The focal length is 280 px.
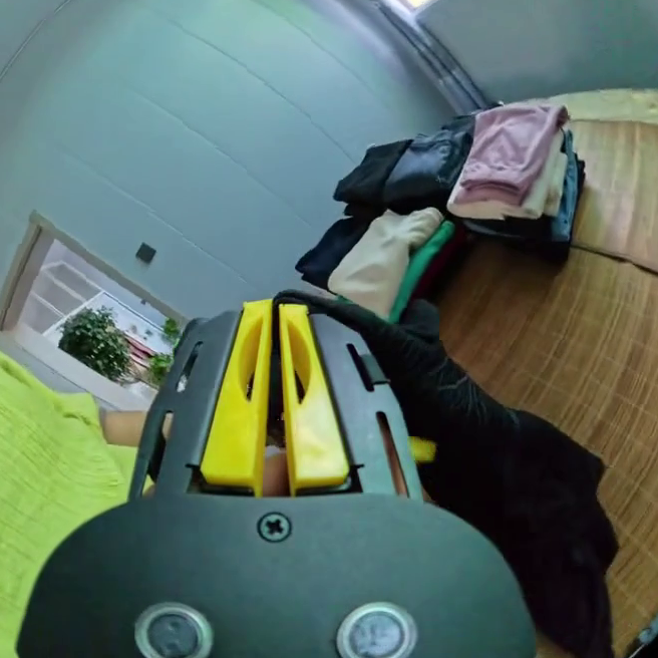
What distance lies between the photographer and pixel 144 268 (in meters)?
1.273

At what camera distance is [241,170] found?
1303mm

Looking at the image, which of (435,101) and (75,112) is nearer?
(75,112)

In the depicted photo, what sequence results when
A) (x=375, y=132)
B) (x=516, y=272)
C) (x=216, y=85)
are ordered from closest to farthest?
(x=516, y=272)
(x=216, y=85)
(x=375, y=132)

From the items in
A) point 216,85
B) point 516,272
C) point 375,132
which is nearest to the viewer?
point 516,272

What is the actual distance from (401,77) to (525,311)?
1.931 metres

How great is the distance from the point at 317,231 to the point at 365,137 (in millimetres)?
698

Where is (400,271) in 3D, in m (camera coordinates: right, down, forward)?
(0.180, -0.140, 0.679)

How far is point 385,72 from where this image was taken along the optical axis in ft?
4.657

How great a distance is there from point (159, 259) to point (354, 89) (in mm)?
1591

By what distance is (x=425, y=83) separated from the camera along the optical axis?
1.557 meters

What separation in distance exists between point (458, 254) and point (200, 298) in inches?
51.60

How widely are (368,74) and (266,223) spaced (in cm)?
125.4

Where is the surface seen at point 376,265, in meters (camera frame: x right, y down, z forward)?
(0.128, -0.165, 0.725)

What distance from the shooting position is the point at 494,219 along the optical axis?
0.587m

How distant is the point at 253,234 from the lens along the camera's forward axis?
4.767 feet

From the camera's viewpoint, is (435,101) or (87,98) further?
(435,101)

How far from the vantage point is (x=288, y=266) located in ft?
5.253

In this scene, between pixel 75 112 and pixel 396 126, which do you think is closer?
pixel 75 112

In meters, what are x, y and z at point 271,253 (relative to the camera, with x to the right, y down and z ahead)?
(-0.323, -0.432, 1.532)

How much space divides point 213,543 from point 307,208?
1.664 metres

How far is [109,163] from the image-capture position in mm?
998

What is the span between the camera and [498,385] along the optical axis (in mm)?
531
